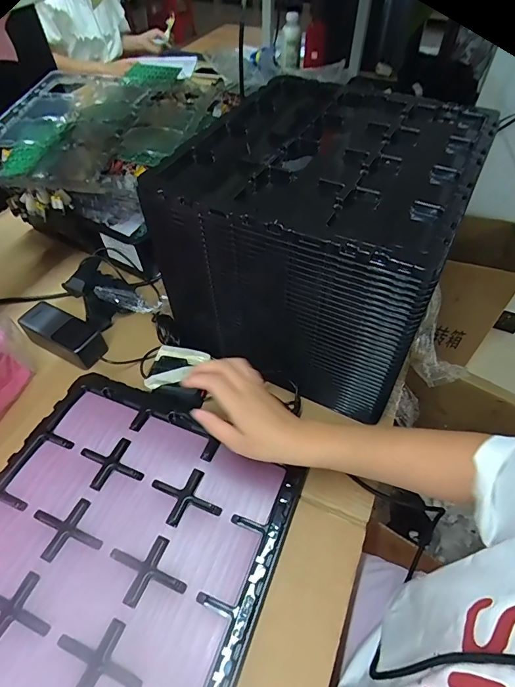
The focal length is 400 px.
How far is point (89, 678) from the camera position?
364mm

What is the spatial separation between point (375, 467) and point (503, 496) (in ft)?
0.385

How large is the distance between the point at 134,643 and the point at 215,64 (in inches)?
39.84

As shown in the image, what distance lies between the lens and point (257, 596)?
0.397 metres

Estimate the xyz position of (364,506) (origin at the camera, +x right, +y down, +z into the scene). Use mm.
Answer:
(130, 197, 482)

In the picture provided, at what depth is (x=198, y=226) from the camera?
1.437ft

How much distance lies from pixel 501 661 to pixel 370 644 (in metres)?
0.260

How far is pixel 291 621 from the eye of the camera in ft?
1.382

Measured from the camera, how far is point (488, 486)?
38.6 cm

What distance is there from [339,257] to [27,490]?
0.444 meters

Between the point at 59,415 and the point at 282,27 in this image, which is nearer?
the point at 59,415

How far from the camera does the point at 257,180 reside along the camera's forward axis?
18.22 inches

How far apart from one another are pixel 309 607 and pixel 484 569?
199mm

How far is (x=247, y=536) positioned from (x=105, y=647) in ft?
0.540

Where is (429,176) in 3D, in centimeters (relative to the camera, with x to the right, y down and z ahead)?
(19.8, -19.2, 45.7)

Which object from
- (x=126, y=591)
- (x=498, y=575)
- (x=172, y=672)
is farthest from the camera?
(x=126, y=591)

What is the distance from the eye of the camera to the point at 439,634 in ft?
1.071

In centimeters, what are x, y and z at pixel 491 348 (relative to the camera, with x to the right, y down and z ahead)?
(98.2, 2.1, 167.4)

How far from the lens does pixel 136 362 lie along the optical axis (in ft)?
1.935

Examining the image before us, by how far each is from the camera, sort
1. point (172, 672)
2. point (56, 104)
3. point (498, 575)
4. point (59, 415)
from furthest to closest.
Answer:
point (56, 104)
point (59, 415)
point (172, 672)
point (498, 575)

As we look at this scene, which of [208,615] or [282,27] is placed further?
[282,27]

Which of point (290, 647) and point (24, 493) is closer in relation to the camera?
point (290, 647)

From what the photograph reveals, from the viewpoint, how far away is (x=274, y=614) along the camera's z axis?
0.423 meters
